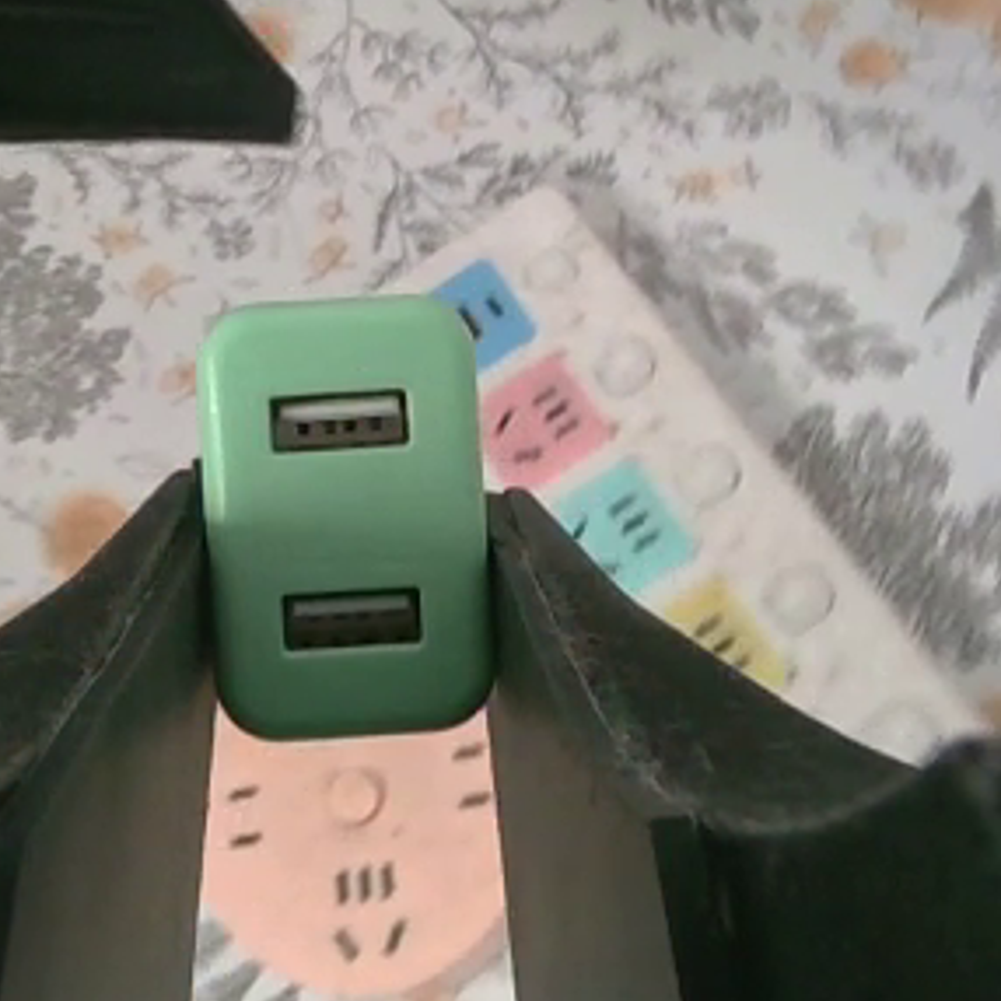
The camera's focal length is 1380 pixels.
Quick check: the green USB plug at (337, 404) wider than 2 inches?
No.
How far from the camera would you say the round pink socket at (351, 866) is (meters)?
0.368 meters.
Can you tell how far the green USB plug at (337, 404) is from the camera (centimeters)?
Roughly 12.6 centimeters from the viewpoint.
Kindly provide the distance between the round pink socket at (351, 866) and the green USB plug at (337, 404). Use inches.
Straight line: 10.9 inches.
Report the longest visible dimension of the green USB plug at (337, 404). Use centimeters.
About 3.9 centimeters, I think.
